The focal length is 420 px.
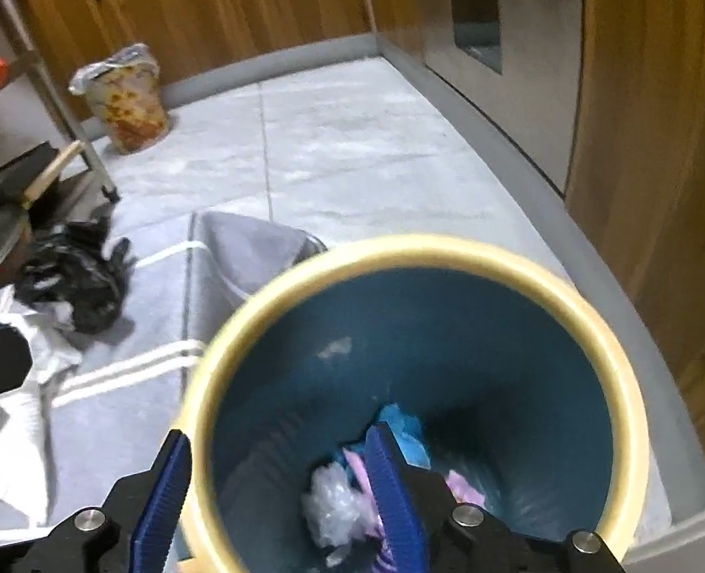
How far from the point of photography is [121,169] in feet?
3.468

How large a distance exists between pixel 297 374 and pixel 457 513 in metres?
0.231

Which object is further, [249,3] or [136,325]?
[249,3]

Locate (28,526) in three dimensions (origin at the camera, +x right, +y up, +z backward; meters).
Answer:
(-0.221, -0.165, -0.191)

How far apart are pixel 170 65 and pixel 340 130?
0.719m

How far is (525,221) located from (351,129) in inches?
19.23

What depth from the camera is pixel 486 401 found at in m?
0.338

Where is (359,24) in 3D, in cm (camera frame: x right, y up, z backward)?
(6.1, 90.1, -124.9)

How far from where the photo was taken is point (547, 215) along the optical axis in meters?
0.608

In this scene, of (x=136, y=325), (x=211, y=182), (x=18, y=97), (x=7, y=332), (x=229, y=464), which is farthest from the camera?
(x=18, y=97)

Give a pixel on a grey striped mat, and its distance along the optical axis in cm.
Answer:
(117,415), 25.0 cm

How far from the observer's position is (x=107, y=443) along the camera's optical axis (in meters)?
0.235

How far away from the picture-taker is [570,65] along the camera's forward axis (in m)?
0.409

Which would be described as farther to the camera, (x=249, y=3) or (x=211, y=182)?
(x=249, y=3)

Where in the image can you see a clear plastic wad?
(335,507)

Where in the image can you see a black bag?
(76, 282)

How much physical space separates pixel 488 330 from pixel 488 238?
0.403 meters

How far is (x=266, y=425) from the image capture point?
27.6 centimetres

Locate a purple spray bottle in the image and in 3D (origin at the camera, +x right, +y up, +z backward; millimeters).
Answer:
(383, 572), at (38, -256, -318)

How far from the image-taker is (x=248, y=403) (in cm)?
25.3

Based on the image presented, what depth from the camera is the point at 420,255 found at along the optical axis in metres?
0.277
